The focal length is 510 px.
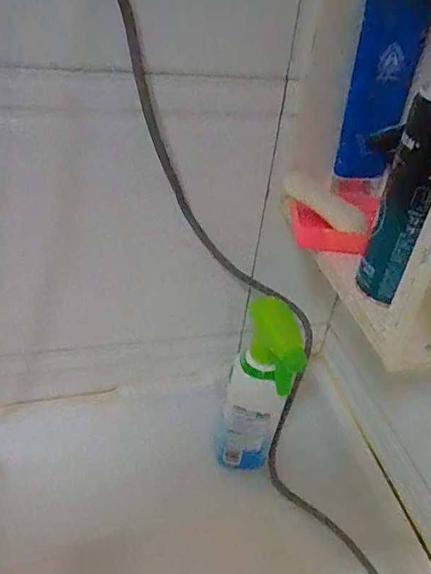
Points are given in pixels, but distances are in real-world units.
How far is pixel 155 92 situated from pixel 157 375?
0.34m

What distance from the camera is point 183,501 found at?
583mm

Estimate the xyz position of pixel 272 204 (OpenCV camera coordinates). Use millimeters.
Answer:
(61, -87, 544)

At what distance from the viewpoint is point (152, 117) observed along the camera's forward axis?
46.3 cm

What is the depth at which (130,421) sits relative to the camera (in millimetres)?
606

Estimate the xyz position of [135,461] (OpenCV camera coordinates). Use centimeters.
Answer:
(-9.3, 20.5, 59.3)

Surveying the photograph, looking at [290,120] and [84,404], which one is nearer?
[290,120]

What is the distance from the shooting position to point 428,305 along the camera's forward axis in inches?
12.54

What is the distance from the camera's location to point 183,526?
57.6 cm

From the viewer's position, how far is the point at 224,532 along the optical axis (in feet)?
1.88

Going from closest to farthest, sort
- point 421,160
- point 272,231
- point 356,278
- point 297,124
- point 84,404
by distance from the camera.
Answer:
point 421,160, point 356,278, point 297,124, point 272,231, point 84,404

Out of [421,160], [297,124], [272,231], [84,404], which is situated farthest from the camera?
[84,404]

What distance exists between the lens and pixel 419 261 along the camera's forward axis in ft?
1.03

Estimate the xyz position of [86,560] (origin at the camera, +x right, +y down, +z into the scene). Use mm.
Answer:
(-144, 304, 558)

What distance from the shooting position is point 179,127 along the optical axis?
0.49 m

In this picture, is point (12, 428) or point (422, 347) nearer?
point (422, 347)

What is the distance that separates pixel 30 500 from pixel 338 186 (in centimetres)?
47.3

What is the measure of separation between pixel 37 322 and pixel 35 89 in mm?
256

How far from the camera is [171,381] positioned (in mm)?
649

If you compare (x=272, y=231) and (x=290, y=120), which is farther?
(x=272, y=231)

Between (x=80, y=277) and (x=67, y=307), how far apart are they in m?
0.04

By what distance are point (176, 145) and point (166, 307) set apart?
0.606 ft
